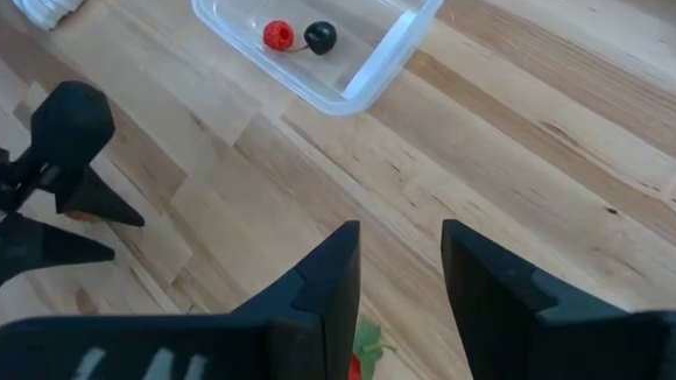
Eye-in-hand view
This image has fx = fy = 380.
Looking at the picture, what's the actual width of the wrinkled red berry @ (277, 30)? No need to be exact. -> 2 centimeters.
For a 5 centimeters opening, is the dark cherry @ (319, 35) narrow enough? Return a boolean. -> True
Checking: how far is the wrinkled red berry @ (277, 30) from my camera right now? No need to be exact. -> 30 centimeters.
